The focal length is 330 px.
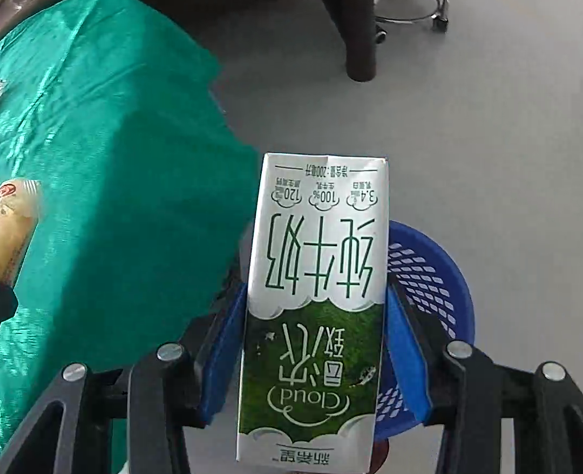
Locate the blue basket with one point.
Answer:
(424, 271)

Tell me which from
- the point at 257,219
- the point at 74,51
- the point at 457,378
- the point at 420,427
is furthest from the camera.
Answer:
the point at 420,427

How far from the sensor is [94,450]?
5.1cm

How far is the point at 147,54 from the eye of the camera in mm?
231

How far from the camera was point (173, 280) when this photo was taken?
0.233 metres

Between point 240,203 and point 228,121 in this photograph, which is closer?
point 240,203

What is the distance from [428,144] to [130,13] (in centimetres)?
61.9

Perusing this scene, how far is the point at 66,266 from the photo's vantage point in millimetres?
170

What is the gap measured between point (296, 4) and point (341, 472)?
1129 mm

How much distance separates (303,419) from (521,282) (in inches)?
24.99

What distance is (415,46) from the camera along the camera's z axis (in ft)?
2.473

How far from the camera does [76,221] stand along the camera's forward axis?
0.585 ft

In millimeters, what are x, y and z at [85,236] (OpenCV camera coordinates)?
(-126, 2, 175)

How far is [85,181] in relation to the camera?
188 mm

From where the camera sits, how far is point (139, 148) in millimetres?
201

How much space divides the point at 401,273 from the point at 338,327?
398 millimetres

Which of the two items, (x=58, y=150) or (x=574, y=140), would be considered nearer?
(x=58, y=150)

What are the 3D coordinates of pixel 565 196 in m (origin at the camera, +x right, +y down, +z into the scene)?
(0.636, -0.080, 0.574)
